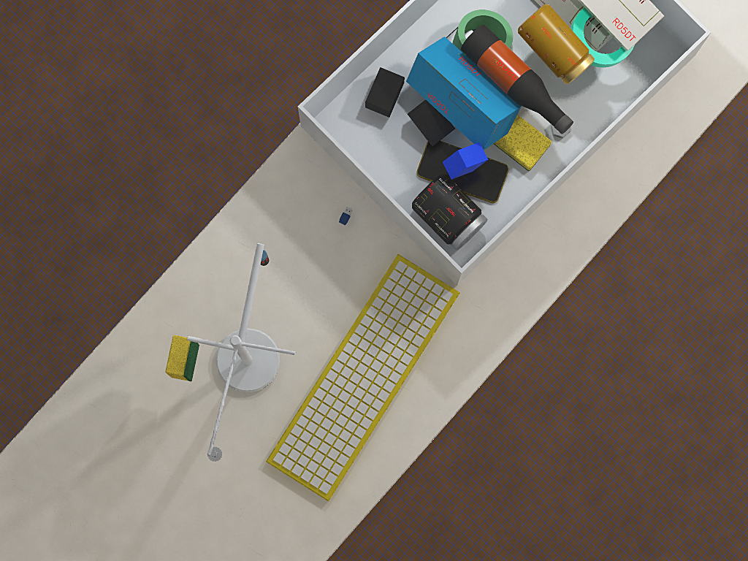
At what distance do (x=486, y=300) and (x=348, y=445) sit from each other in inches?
13.96

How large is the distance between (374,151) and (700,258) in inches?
37.15

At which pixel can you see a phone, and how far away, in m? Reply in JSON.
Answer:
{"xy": [470, 182], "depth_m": 3.647}

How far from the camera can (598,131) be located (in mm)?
3668

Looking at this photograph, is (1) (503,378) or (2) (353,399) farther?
(1) (503,378)

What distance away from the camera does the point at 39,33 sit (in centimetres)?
434.2

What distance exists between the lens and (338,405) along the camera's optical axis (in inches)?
141.36

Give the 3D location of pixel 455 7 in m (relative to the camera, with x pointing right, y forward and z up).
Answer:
(0.147, 3.696, 0.492)

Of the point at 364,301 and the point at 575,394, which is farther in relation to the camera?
the point at 575,394

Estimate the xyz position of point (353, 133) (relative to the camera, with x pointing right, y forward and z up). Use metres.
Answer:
(-0.037, 3.666, 0.263)

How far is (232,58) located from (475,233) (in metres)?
0.95

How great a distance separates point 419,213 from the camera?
359.4 cm

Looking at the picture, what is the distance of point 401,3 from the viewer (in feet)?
14.29

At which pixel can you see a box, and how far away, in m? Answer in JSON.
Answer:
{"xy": [430, 122], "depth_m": 3.618}

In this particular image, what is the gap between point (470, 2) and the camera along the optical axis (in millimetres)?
3697

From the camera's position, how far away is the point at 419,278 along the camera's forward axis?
3.62 m

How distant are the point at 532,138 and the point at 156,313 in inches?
28.92

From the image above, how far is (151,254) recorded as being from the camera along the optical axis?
428.4cm
